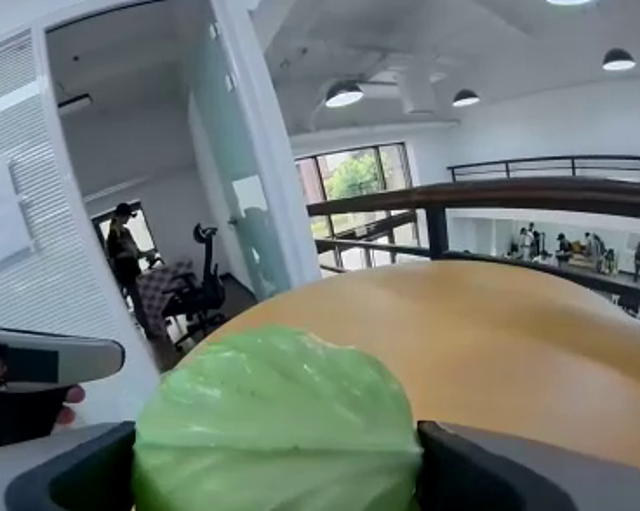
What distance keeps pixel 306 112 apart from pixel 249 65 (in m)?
3.440

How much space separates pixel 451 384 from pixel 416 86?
182.41 inches

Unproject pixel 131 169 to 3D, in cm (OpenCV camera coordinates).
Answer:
(-274.8, -139.7, 330.8)

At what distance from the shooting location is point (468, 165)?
5.707 meters

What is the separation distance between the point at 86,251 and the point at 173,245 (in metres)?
3.142

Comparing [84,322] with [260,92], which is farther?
[260,92]

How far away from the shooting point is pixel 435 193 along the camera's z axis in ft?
2.798

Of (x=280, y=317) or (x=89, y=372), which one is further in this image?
(x=280, y=317)

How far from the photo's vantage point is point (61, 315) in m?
0.860

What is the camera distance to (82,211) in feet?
2.958

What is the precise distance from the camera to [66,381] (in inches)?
3.89

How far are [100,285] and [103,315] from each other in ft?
0.484

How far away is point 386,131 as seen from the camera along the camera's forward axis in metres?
5.488

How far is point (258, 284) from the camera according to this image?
204.5 centimetres

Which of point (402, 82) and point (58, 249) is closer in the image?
point (58, 249)

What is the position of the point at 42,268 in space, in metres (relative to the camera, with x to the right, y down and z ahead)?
(-1.248, 0.009, 0.810)

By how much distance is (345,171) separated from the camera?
570.6 cm

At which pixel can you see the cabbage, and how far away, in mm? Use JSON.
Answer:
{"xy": [273, 470], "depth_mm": 63}
